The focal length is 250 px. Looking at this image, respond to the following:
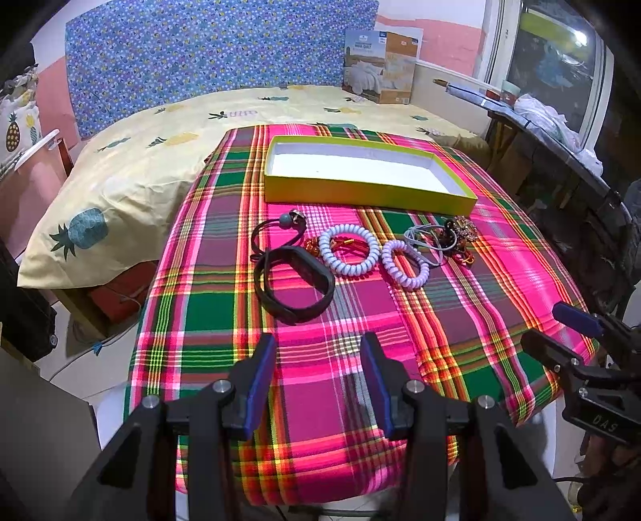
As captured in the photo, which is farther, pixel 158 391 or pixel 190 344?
pixel 190 344

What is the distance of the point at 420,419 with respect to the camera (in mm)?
61

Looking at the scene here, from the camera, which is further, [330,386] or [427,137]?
[427,137]

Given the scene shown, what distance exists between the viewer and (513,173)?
3.100ft

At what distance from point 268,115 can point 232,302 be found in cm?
88.8

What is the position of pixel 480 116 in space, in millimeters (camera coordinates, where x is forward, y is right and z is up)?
(961, 936, 911)

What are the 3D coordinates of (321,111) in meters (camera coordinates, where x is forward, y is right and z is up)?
(0.872, 0.016, 0.686)

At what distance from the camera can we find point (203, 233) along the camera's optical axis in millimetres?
223

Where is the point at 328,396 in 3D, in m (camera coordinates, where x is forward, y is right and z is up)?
(0.141, 0.007, -0.075)

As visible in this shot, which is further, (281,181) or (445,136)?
(445,136)

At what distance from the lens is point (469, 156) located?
940 mm

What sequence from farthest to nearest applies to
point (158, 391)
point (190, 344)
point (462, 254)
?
point (462, 254)
point (190, 344)
point (158, 391)

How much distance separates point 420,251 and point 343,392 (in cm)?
16.6

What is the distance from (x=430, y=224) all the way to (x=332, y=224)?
0.399ft

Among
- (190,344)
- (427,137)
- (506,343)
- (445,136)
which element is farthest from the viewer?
(445,136)

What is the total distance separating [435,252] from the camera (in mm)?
243

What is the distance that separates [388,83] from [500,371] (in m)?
1.623

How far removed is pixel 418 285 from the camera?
0.199m

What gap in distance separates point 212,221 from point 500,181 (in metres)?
1.348

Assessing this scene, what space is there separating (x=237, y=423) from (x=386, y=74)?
1.666m

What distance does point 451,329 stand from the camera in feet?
0.585

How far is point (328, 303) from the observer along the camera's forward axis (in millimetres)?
181

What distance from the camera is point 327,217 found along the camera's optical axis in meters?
0.256
